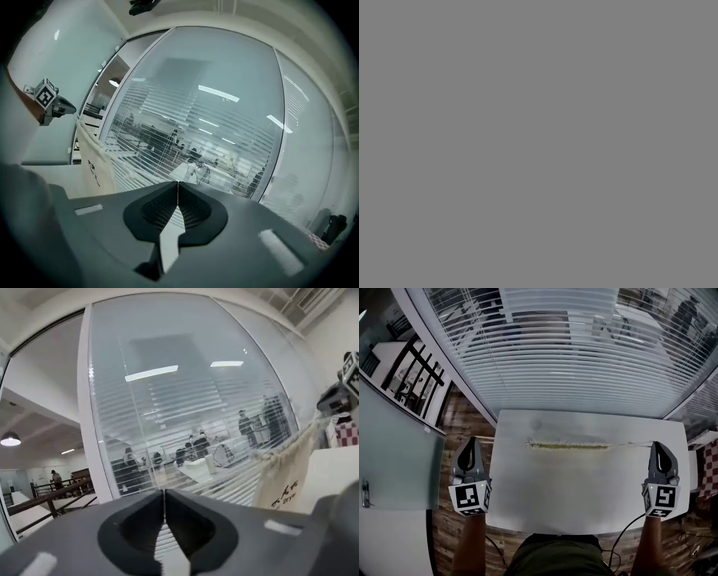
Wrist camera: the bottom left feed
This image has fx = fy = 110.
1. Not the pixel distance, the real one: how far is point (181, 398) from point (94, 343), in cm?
53 cm
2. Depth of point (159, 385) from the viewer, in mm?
437 mm
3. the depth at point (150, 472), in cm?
37 cm
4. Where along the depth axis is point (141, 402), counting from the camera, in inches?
16 in
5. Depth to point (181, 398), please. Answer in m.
0.45 m
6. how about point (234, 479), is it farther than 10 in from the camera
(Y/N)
Y
